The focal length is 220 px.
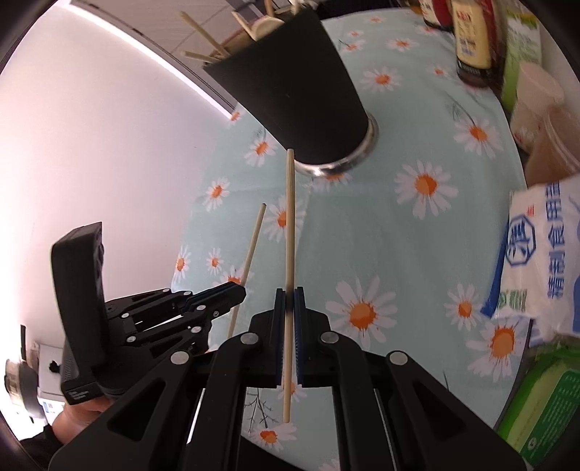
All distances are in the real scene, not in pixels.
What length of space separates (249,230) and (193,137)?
1452 millimetres

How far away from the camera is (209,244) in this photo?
0.309 meters

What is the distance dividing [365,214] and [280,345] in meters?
0.159

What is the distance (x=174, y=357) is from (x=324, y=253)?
17.0 cm

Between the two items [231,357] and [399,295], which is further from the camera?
[399,295]

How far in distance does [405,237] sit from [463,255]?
2.24 inches

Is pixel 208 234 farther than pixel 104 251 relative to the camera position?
No

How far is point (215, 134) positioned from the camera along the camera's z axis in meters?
1.517

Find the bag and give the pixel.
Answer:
[544, 261]

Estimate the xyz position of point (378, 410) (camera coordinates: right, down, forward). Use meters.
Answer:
(0.025, 0.046, 0.044)

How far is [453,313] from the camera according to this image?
13.5cm

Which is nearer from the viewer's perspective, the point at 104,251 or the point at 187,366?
the point at 187,366

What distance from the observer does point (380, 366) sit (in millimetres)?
67

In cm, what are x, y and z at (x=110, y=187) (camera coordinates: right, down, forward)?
(-101.9, -30.4, 95.6)

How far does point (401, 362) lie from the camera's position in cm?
6.1

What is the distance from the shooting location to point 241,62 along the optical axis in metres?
0.114

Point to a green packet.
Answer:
[544, 406]

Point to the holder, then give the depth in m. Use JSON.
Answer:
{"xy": [290, 91], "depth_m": 0.141}

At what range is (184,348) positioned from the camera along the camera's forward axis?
0.366 feet

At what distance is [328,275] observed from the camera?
204mm
